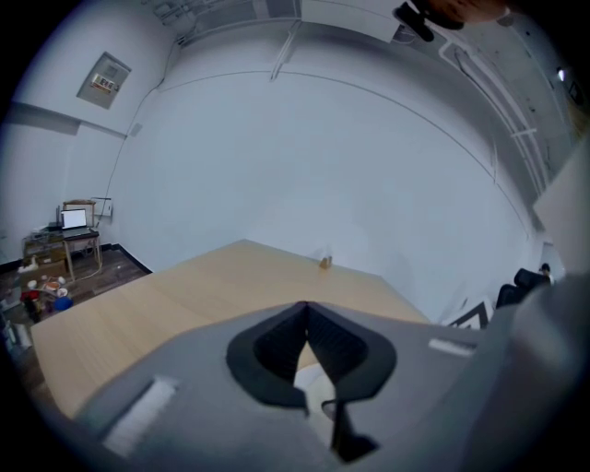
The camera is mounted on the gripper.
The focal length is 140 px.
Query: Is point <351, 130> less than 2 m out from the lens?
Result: yep
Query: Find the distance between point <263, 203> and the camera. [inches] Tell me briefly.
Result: Measured from the camera, point <263, 203> is 32.9 in away.
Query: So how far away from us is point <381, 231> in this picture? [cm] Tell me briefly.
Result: The distance from the camera to point <381, 231> is 82.7 cm.
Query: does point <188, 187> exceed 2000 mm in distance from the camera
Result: nope
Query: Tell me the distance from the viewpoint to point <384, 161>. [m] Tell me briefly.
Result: In camera coordinates, point <384, 161> has a depth of 0.765 m.
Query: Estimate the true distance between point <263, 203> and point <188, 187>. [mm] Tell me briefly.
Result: The straight-line distance between point <263, 203> and point <188, 187> is 600 mm.
